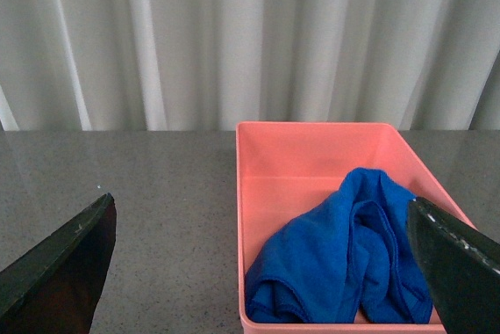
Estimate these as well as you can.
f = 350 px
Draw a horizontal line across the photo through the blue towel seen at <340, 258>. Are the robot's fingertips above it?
yes
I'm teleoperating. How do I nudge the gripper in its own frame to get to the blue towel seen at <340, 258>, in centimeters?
right by 11.1, down by 23.3 and forward by 17.2
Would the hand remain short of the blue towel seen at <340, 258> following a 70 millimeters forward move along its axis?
yes
